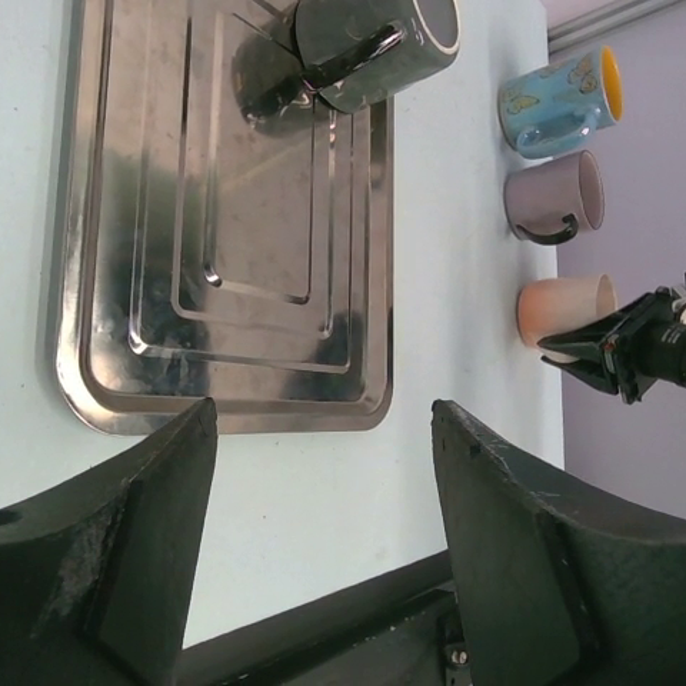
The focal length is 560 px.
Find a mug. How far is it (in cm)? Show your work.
Location: (555, 106)
Edge pixels: (502, 128), (620, 86)
Size in pixels = sqrt((620 - 502)^2 + (128 - 86)^2) = 125 px
Actual size ≈ 13.7 cm
Depth = focal length * actual size / size in pixels = 560 * 13.7 / 125 = 61.4 cm
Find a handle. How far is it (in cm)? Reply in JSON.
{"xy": [535, 143], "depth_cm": 62.5}
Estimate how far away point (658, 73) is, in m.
0.756
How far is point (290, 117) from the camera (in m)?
0.380
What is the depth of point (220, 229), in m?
0.329
